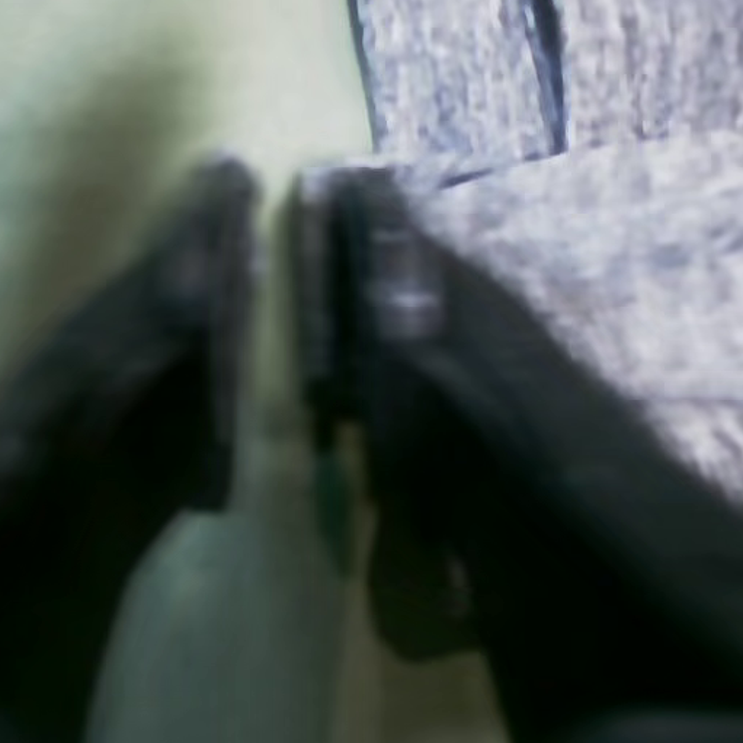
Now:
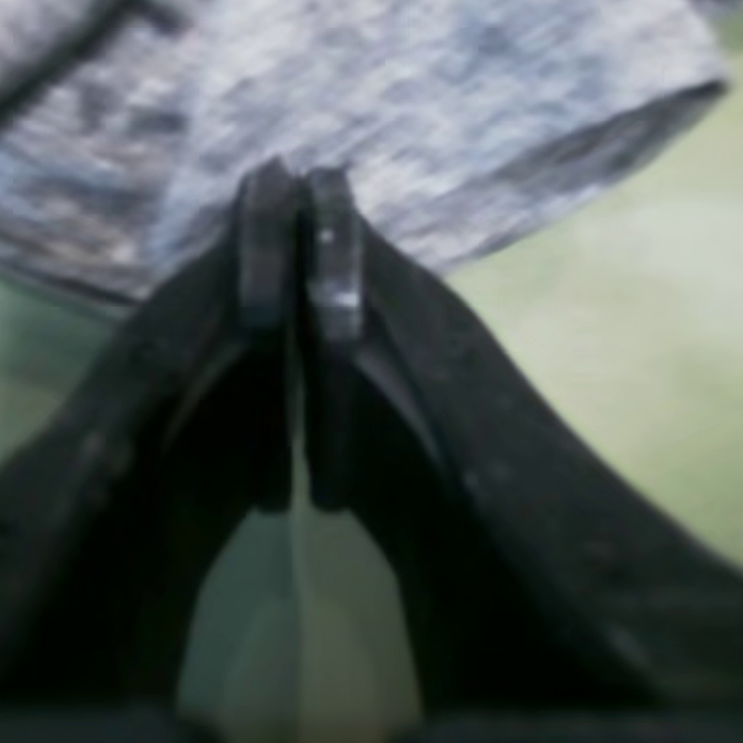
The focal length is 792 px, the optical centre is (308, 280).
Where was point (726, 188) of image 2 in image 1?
out of view
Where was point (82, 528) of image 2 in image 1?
on the gripper
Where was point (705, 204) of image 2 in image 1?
out of view
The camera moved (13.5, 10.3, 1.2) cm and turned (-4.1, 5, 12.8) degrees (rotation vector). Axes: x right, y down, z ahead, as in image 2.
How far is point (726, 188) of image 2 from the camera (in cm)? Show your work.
Same point in image 1: out of view, so can't triangulate
Depth ≈ 13.6 cm
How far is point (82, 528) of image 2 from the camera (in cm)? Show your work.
Same point in image 1: it moves with the camera, so can't triangulate
Depth ≈ 6.3 cm
